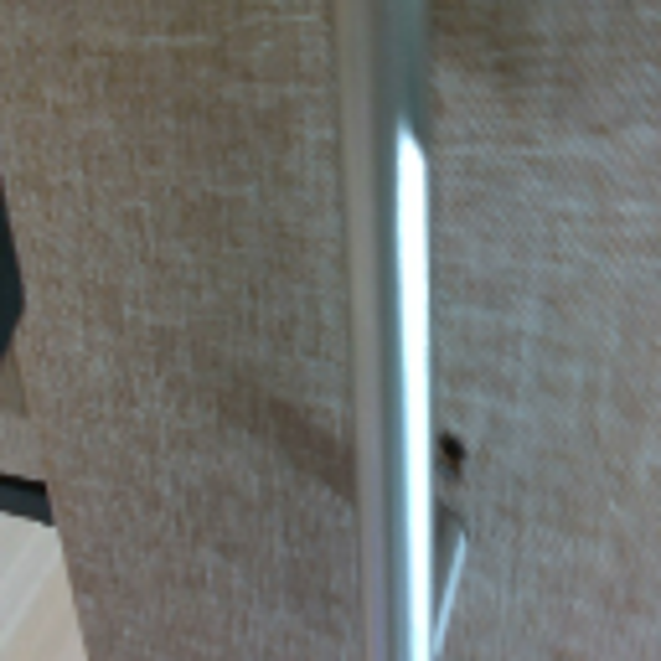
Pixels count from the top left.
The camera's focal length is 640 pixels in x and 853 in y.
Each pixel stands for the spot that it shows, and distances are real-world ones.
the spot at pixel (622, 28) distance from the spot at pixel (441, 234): 3.6 centimetres
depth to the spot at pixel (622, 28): 9.4 centimetres
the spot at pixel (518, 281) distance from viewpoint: 11.2 centimetres
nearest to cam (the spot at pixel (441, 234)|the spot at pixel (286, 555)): the spot at pixel (441, 234)
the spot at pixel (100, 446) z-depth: 16.3 centimetres
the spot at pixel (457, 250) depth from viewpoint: 11.4 centimetres
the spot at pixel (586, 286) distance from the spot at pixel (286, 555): 8.3 centimetres
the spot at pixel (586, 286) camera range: 10.8 centimetres
